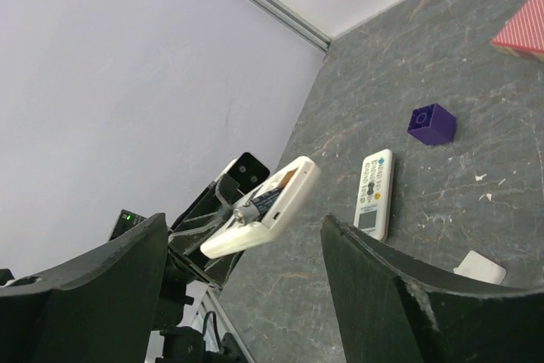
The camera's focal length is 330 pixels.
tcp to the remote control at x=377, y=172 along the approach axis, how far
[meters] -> 0.207 meters
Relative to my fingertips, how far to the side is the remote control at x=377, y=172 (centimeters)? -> 17.6 centimeters right
